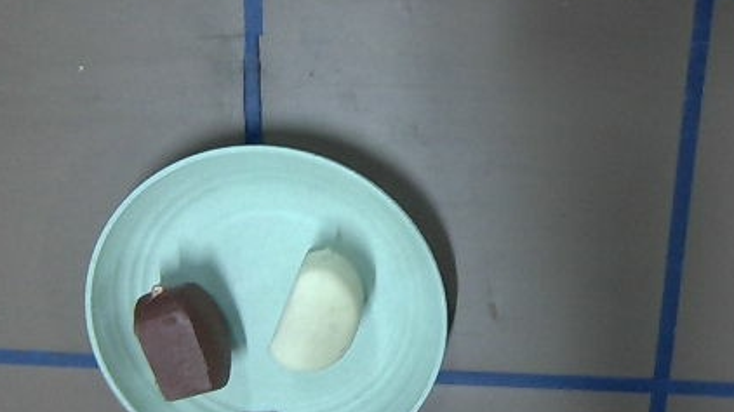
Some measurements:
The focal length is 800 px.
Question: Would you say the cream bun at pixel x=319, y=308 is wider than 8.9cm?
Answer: No.

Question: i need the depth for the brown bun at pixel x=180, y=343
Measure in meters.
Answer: Close to 0.425m.

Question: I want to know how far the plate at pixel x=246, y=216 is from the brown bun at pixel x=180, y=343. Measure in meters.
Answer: That's roughly 0.075m.

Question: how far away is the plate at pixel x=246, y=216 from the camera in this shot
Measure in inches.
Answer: 17.8in or so.

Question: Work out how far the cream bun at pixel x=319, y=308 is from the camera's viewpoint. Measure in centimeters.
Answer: About 42.4cm from the camera.

